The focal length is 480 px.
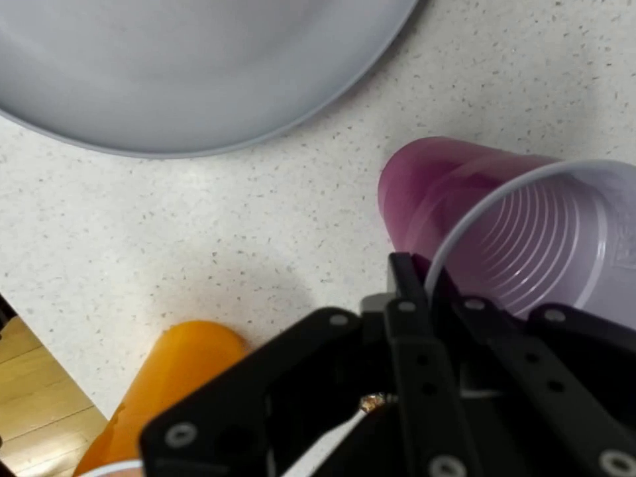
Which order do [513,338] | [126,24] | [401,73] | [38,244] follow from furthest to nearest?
[38,244] > [401,73] > [126,24] > [513,338]

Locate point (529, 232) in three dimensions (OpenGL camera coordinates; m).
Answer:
(0.091, 0.002, -0.207)

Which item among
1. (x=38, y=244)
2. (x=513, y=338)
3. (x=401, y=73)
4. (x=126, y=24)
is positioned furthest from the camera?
(x=38, y=244)

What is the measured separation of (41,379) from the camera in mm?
1377

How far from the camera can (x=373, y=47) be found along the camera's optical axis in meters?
0.226

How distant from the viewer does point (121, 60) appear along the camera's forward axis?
229mm

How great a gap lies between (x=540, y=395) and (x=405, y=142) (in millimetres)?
192

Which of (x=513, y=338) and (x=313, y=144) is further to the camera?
(x=313, y=144)

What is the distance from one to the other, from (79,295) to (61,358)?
4.8cm

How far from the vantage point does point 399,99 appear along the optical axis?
0.249 meters

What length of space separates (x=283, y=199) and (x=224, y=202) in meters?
0.032

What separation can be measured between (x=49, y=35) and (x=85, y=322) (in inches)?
6.28

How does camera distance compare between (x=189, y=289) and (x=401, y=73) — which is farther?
(x=189, y=289)

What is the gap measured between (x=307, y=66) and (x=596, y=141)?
167mm

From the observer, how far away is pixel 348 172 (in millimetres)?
264

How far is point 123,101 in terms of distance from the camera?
23.4cm

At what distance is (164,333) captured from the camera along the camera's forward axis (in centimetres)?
29.6

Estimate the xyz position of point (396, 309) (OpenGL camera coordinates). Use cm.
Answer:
(2.0, -1.8, -12.3)

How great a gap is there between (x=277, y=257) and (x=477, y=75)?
0.481 ft

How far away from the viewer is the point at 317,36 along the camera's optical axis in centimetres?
22.6

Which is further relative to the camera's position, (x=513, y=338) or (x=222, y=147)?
(x=222, y=147)

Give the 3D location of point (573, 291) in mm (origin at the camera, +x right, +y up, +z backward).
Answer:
(101, -21, -190)

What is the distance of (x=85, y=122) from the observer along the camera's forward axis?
0.766 feet
